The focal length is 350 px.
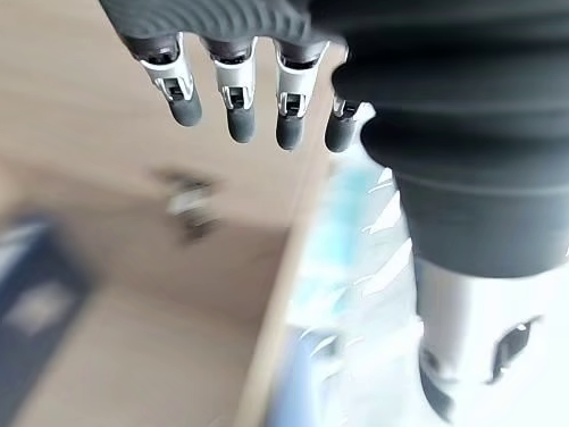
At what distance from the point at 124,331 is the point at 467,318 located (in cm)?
56.9

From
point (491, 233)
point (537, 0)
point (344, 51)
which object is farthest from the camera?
point (344, 51)

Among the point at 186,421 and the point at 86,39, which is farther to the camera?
the point at 186,421

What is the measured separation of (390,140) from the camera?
0.244ft

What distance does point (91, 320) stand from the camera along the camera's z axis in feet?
1.919

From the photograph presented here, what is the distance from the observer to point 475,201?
7.6 cm

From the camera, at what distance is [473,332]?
0.171 metres

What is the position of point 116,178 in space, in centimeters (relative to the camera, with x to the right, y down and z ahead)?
(-16.9, -3.5, 35.0)

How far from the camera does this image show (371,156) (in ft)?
0.262

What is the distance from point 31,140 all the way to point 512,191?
16.23 inches

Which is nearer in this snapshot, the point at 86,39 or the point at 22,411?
the point at 86,39

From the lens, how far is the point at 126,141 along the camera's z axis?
12.53 inches

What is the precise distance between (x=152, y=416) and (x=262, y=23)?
60.1 cm

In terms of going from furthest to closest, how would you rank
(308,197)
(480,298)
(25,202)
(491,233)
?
1. (25,202)
2. (308,197)
3. (480,298)
4. (491,233)

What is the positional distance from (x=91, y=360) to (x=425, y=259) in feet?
2.024

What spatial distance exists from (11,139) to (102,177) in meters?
0.100

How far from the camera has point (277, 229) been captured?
0.342m

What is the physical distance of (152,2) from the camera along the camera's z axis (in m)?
0.072

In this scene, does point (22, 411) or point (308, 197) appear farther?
point (22, 411)

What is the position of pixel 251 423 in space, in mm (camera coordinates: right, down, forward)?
(-24, 152, 251)

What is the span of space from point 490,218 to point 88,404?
62.7 centimetres

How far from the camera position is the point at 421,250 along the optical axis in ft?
0.310

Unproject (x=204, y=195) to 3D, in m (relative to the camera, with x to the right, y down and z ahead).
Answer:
(-0.076, -0.017, 0.334)
